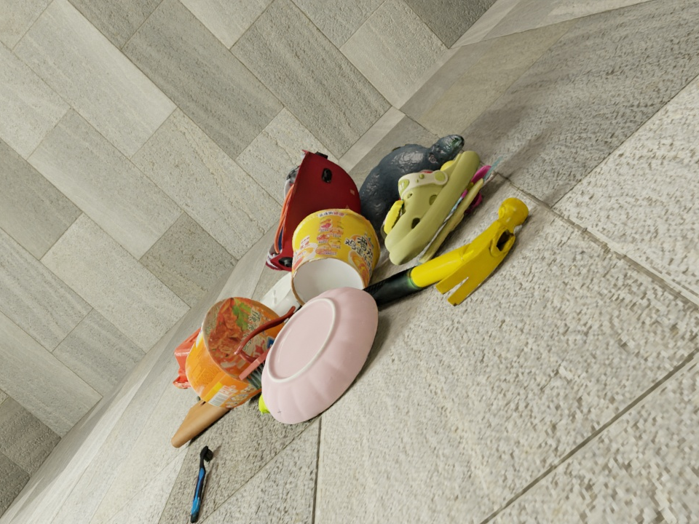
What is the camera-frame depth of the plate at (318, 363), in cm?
82.4
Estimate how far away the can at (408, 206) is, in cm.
102.8
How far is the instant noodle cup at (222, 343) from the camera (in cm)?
102.1
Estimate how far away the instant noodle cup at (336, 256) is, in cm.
99.2
